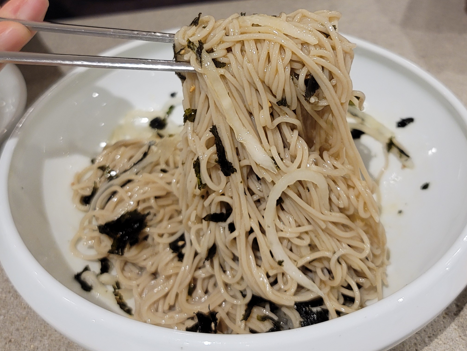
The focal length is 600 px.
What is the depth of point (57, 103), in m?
0.30
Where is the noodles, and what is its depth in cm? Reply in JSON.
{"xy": [242, 189], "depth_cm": 25.4}
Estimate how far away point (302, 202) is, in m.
0.25
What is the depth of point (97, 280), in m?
0.26
